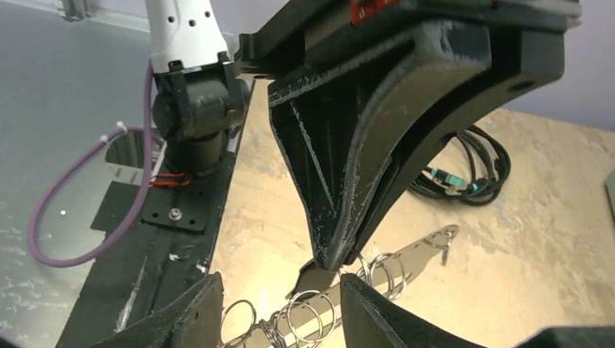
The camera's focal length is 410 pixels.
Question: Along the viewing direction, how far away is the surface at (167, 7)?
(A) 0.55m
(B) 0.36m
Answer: (B)

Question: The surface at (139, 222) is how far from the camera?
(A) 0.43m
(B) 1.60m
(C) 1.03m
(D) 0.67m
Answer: (A)

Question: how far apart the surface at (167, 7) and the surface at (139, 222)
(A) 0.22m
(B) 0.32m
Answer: (A)

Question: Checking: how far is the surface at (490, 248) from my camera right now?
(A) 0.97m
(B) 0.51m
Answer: (B)

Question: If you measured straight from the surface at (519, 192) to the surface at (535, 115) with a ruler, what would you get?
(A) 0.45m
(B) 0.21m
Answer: (B)

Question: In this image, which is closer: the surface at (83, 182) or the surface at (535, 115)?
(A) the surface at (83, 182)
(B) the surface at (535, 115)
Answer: (A)

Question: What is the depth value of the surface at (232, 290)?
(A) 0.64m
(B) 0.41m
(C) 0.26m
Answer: (B)

